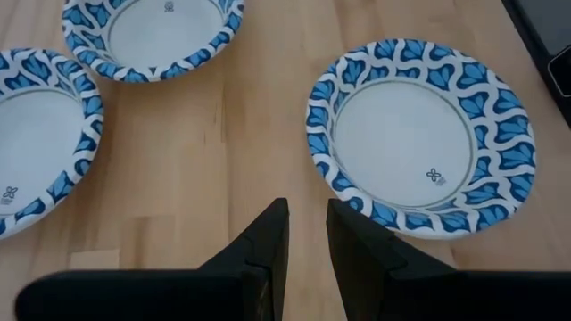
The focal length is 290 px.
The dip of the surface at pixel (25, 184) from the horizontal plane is 3°.
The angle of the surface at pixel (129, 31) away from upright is 76°.
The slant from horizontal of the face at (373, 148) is 4°.
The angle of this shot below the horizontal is 67°.
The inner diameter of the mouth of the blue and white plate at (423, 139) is 16.7 cm.
